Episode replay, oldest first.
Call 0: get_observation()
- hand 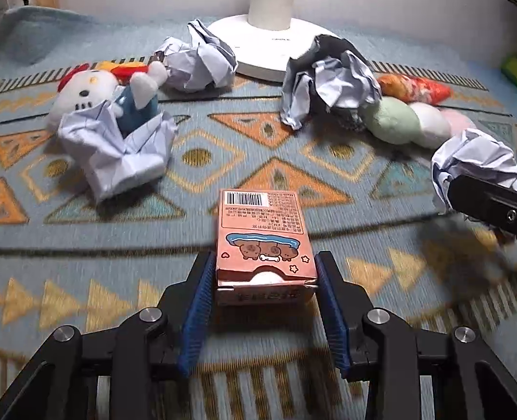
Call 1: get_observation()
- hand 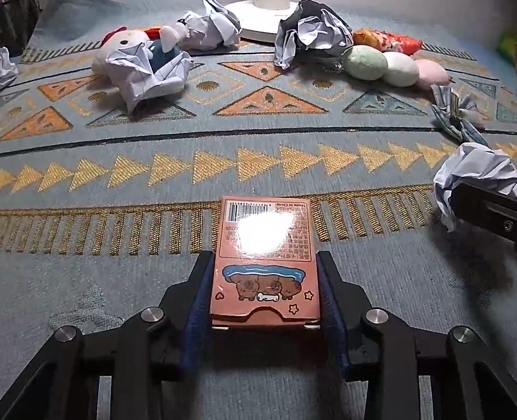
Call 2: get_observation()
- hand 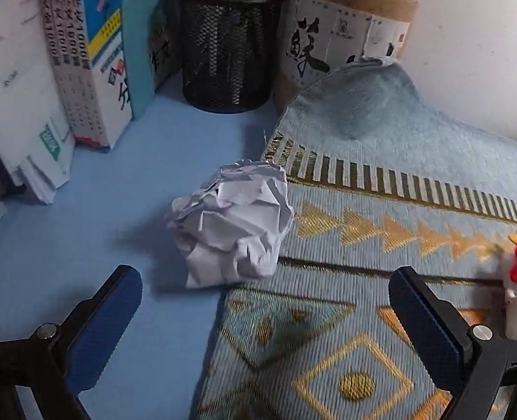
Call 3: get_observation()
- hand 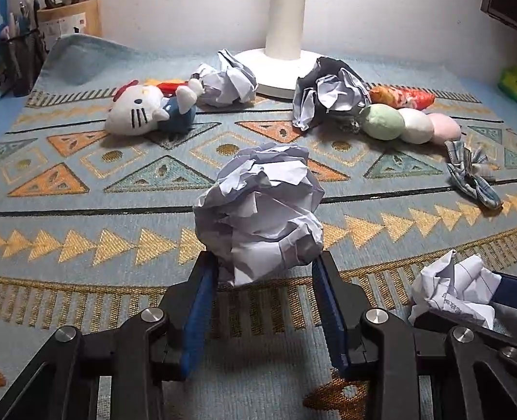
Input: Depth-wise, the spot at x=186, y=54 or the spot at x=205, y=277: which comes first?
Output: the spot at x=205, y=277
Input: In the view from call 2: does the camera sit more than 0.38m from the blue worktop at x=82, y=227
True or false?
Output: false
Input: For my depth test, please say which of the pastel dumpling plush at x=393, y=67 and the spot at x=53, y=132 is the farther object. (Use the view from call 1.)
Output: the pastel dumpling plush at x=393, y=67
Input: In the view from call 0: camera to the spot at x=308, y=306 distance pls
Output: 0.134m
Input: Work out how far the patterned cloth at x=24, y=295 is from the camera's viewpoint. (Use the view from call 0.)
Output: 0.115m
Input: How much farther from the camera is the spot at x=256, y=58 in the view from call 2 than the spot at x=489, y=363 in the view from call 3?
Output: 0.153m
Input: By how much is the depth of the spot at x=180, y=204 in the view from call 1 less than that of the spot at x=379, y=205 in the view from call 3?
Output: 0.048m
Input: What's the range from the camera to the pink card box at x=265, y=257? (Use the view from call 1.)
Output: 0.111m
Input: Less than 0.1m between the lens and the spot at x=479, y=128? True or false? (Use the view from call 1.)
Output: false
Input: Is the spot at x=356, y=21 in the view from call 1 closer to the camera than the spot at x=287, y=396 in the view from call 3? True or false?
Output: false
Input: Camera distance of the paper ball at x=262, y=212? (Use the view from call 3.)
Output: 0.109m
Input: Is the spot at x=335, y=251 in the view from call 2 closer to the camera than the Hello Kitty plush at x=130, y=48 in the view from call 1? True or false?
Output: true
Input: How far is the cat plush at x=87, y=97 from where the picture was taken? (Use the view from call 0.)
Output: 0.156m
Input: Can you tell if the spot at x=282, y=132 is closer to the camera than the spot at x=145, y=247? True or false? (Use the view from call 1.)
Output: false
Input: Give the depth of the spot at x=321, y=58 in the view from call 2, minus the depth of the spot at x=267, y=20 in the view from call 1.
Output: -0.124m
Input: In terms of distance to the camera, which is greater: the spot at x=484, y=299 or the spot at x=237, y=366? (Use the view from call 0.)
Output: the spot at x=484, y=299
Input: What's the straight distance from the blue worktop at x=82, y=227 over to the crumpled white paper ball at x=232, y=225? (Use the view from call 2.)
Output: 0.100m
